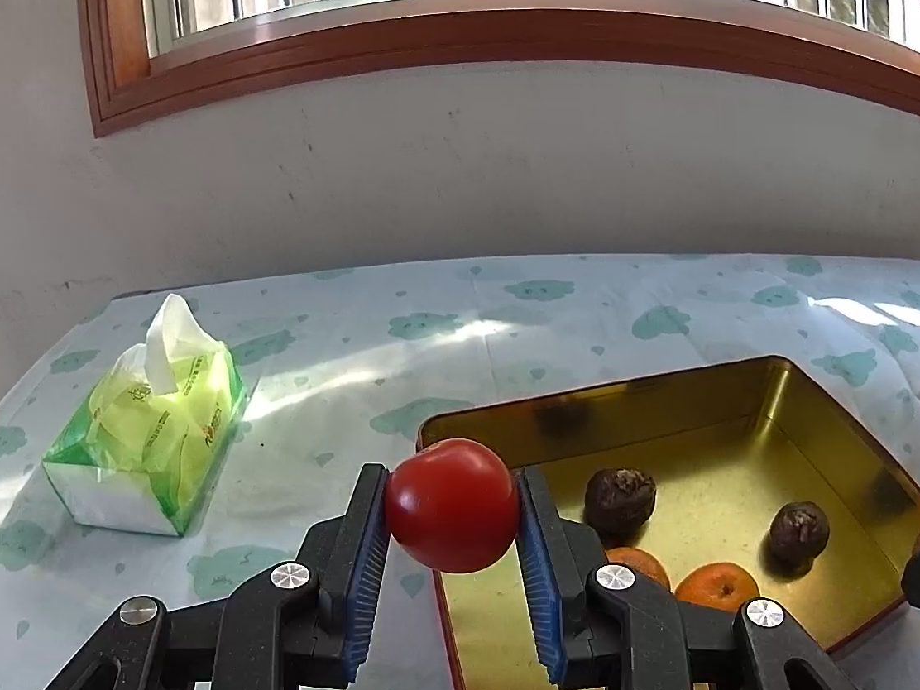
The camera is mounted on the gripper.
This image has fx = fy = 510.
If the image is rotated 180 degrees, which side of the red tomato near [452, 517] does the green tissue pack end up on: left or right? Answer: right
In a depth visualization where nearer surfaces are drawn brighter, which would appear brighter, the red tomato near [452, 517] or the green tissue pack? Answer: the red tomato
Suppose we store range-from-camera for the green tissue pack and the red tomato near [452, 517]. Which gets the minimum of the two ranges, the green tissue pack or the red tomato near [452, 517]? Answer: the red tomato
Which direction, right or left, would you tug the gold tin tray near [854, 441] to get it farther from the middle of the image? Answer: right
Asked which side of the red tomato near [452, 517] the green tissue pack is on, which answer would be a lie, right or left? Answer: right
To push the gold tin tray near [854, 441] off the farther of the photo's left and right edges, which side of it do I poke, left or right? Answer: right
